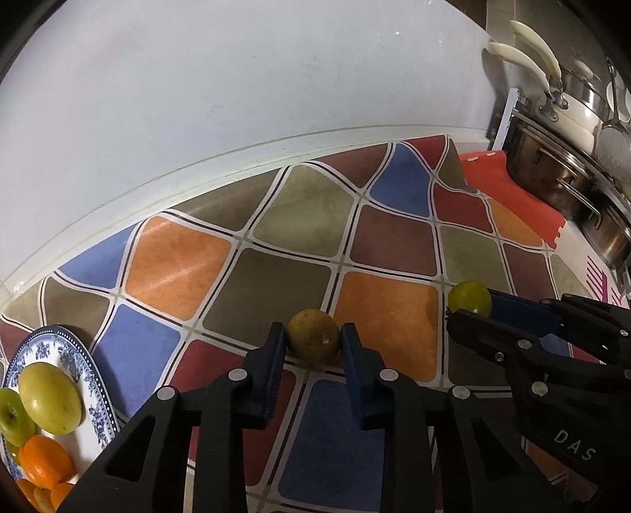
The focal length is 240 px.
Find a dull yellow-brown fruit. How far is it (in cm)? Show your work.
Position in the image: (313, 335)
Edges: (310, 308), (317, 366)
Size in pixels = √((317 - 310)² + (366 - 308)²) = 58 px
Actual size ≈ 3.0 cm
Distance = focal length · actual size / size in pixels = 240 · 3.0 / 58 = 12.4 cm
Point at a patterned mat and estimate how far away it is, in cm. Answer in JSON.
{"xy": [275, 276], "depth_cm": 16.2}
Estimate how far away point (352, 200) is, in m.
0.202
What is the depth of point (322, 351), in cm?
11.3
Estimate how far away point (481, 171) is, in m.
0.281
